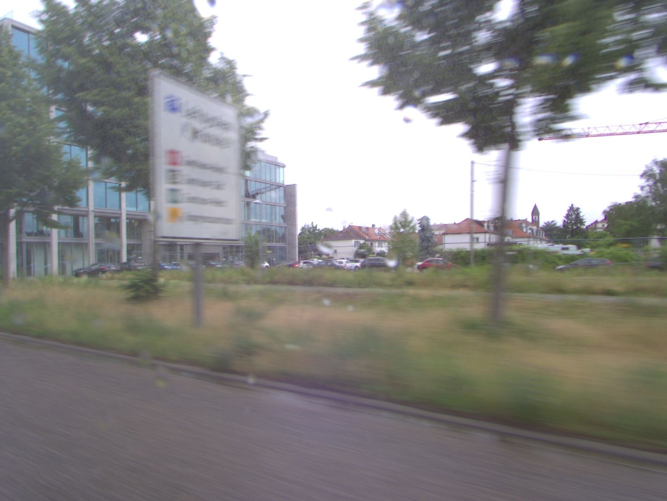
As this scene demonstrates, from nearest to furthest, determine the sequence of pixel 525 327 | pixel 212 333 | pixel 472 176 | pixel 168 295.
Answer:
pixel 212 333
pixel 525 327
pixel 168 295
pixel 472 176

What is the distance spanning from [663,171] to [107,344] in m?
56.4

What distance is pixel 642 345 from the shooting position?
803 cm

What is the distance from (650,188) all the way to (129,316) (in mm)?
55715

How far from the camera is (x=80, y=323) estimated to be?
26.3 ft

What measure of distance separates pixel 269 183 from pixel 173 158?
215ft

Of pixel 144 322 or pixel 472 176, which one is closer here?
pixel 144 322

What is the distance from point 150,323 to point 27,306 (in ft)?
18.4

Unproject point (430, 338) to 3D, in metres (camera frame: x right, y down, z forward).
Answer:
(1.74, 1.53, 7.69)

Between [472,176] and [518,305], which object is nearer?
[518,305]

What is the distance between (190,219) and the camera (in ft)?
26.6

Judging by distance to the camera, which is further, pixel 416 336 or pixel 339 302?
pixel 339 302

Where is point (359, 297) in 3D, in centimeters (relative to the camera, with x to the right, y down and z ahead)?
(82, 143, 1337)

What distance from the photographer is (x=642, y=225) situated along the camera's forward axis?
48.0 m

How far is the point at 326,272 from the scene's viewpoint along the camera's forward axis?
21027 mm

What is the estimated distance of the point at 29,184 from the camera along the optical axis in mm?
16595

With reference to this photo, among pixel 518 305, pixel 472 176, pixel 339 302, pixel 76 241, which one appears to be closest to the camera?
pixel 518 305

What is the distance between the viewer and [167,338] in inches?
282

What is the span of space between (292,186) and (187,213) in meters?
71.5

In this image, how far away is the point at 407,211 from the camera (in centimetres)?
3820

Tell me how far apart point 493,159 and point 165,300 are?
31.8ft

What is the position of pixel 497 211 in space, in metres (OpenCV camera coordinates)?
(3.05, -0.70, 8.07)

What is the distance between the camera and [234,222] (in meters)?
9.26
